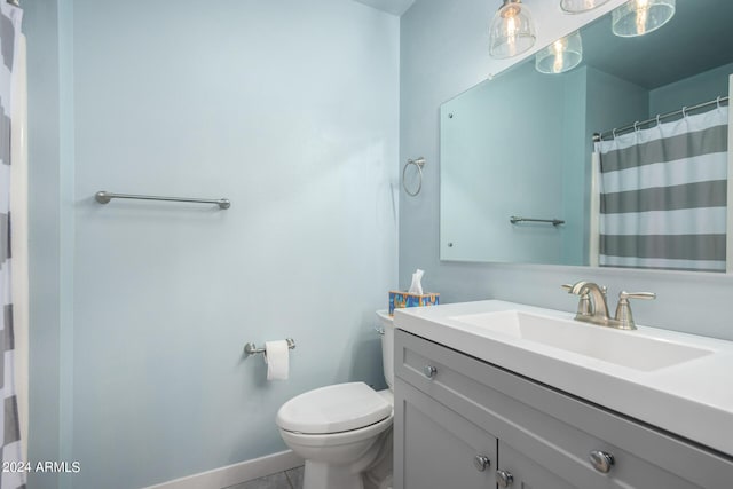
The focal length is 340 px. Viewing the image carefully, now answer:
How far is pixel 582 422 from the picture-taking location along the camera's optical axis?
1.94 ft

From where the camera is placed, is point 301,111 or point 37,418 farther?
point 301,111

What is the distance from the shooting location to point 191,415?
1.50 m

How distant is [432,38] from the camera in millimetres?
1749

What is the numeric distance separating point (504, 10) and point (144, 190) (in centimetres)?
152

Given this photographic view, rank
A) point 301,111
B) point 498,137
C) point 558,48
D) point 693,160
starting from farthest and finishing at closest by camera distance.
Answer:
1. point 301,111
2. point 498,137
3. point 558,48
4. point 693,160

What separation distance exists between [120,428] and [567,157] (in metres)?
2.01

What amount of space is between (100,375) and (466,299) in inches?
61.6

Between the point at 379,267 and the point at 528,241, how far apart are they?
0.87 metres

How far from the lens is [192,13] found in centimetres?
151

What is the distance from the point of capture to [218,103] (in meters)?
1.55

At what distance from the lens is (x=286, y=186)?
5.57 ft

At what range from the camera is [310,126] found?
1.76m

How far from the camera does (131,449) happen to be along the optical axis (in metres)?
1.40

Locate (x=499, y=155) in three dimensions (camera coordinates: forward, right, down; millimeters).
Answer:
(1440, 568, -380)

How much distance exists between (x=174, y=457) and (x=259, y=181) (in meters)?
1.28

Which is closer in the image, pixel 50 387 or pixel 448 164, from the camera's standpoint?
pixel 50 387

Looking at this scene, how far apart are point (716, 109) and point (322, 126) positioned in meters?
1.48

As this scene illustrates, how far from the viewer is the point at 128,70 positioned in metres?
1.40

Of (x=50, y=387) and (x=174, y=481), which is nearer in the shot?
(x=50, y=387)

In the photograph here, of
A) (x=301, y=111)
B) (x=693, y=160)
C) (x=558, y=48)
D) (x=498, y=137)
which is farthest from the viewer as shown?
(x=301, y=111)

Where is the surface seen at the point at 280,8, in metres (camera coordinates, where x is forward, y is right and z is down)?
(1.68, -0.43, -1.17)

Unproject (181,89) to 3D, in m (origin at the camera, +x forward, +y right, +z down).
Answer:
(1.49, -0.81, -0.68)
